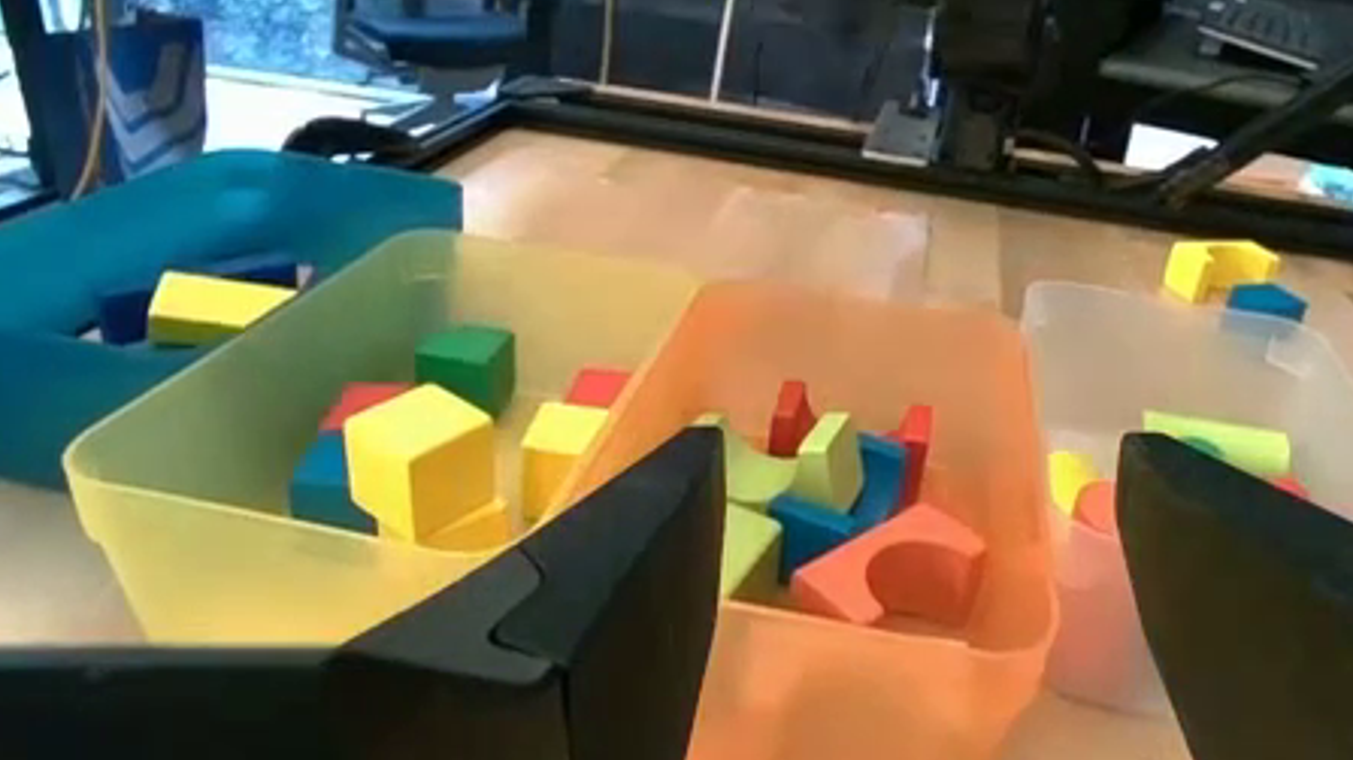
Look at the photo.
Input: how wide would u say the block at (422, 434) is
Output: 4.5 cm
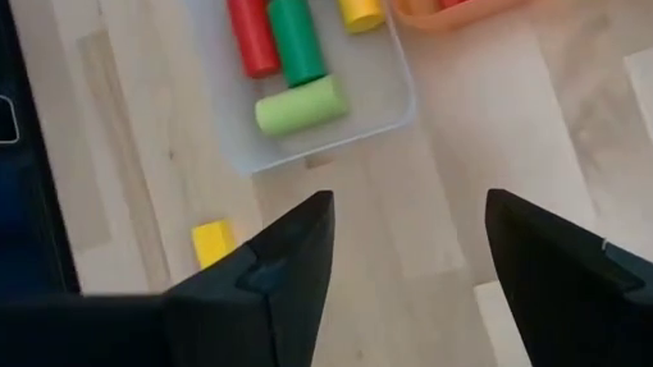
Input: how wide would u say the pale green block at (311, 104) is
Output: 2.9 cm
